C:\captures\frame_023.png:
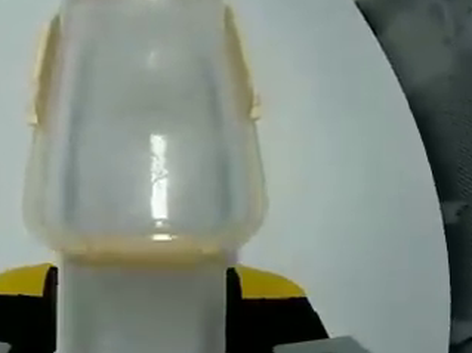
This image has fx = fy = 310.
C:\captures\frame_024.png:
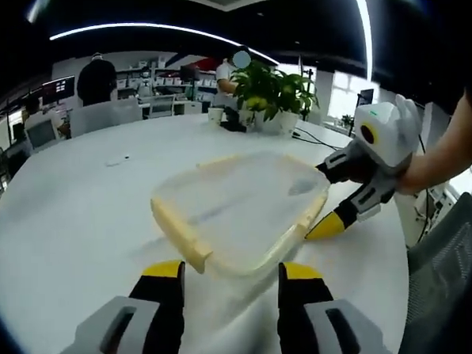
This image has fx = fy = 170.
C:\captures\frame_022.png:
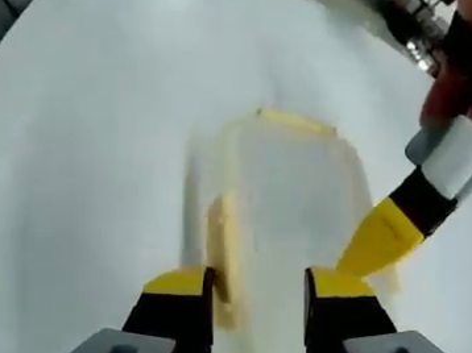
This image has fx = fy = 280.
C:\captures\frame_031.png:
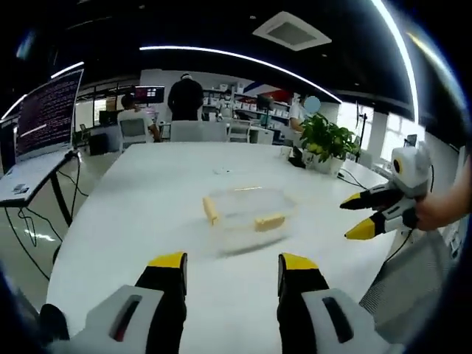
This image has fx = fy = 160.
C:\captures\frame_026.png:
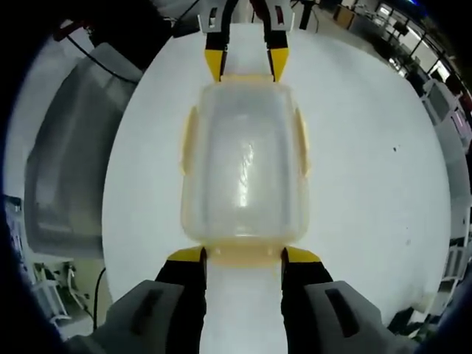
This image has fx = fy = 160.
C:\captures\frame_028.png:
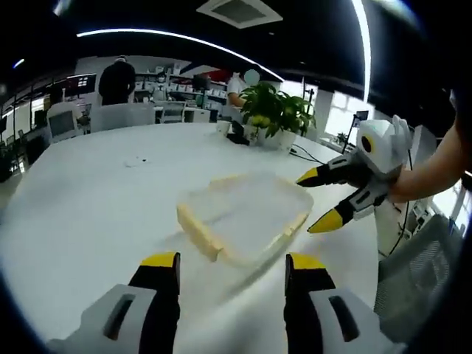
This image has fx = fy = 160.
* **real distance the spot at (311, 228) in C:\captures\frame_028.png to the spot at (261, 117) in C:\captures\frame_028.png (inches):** 21.5
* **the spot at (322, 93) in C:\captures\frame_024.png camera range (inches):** 185.6
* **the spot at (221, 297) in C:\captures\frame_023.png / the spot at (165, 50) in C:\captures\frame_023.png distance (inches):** 6.7
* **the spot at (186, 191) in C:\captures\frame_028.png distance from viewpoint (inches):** 11.6
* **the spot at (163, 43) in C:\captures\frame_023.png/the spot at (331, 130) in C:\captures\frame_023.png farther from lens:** spot at (331, 130) in C:\captures\frame_023.png
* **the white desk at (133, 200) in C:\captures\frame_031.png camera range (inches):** 13.9
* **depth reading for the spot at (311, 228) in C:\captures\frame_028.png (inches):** 7.2
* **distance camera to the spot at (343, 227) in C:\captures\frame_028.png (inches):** 10.7
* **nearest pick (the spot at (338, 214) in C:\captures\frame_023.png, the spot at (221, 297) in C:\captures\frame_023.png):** spot at (221, 297) in C:\captures\frame_023.png
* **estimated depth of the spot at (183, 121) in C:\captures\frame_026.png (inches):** 8.9
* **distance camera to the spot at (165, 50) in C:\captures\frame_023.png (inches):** 8.0
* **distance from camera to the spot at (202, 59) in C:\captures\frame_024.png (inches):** 190.6
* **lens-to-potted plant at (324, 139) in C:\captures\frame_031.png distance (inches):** 28.3
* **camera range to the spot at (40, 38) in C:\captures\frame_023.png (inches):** 8.7
